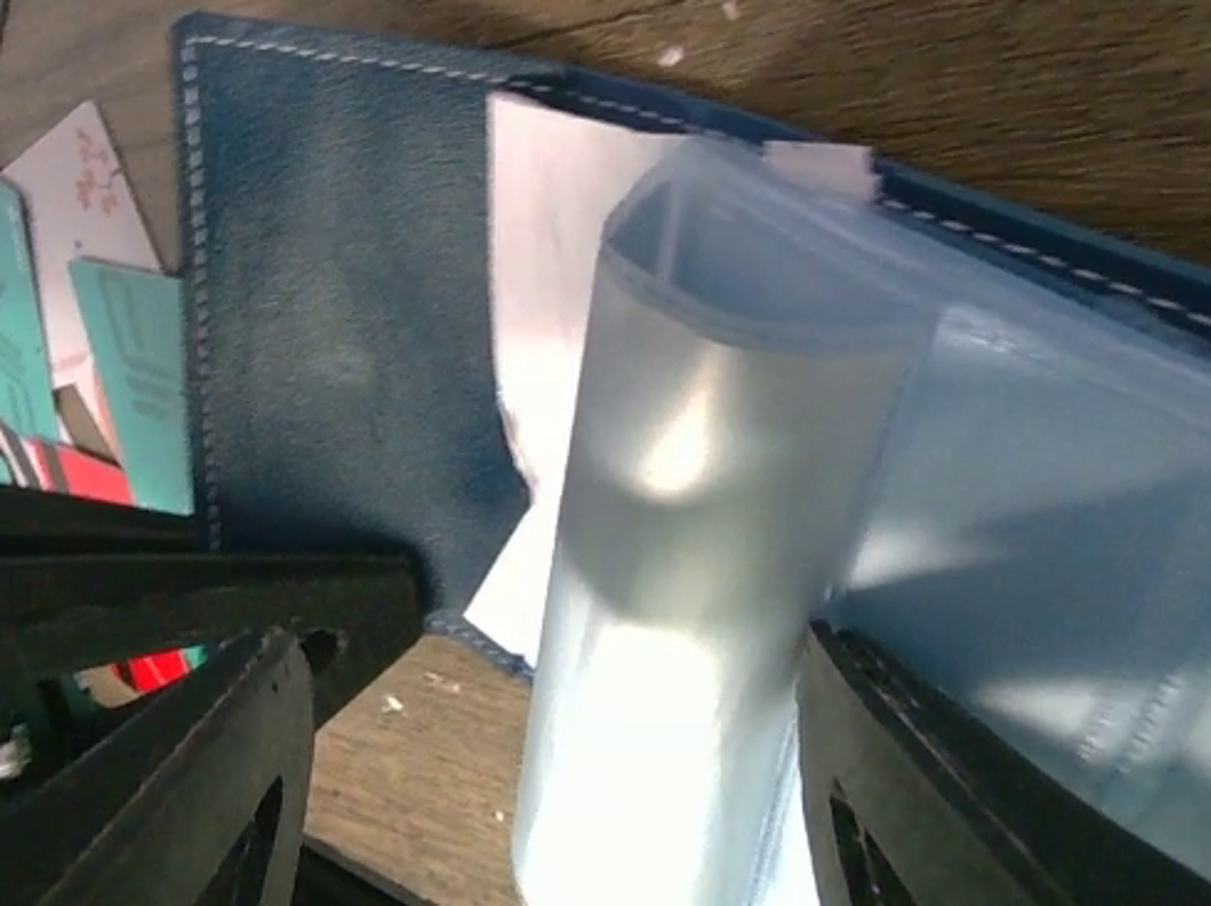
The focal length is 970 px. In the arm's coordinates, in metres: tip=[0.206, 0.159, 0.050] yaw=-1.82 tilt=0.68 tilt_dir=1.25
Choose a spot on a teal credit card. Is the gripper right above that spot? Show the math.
Teal credit card: pixel (130, 310)
Going straight down, the gripper lands at: (613, 634)
Gap right in the image: about -0.150 m
Gap up in the image: about -0.007 m, ignoring height (the point only appears above the landing spot because of the viewpoint)
Image right, in the arm's axes = (cos(yaw), sin(yaw)) = (cos(-1.82), sin(-1.82)) = (-0.247, -0.969)
Image up, in the arm's axes = (-sin(yaw), cos(yaw)) = (0.969, -0.247)
Move = gap right * image right + gap up * image up = -0.150 * (-0.247, -0.969) + (-0.007) * (0.969, -0.247) = (0.030, 0.147) m
Goal = tip + move = (0.206, 0.159) + (0.030, 0.147) = (0.236, 0.306) m
Length of the move = sqrt(0.030^2 + 0.147^2) = 0.150 m
Lined up (within 0.02 m)? 0.150 >= 0.02, so no
